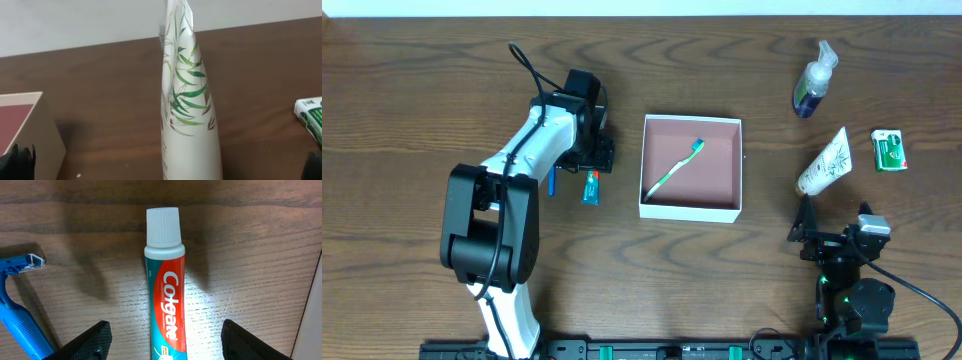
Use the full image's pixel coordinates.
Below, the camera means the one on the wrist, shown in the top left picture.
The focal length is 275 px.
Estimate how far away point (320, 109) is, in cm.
31.7
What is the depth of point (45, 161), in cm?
27.9
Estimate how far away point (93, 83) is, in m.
0.471
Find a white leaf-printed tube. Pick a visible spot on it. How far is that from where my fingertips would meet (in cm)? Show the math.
Where the fingertips would meet: pixel (166, 172), depth ≈ 9.5 cm
White leaf-printed tube: pixel (189, 115), depth ≈ 16.8 cm
Ahead = object depth - fingertip depth = 16.8 - 9.5 = 7.3 cm
Right of the fingertips ≈ 1.4 cm
Down from the fingertips ≈ -0.8 cm
Total distance = √(ahead² + right² + down²) = √(7.3² + 1.4² + (-0.8)²) = 7.5 cm
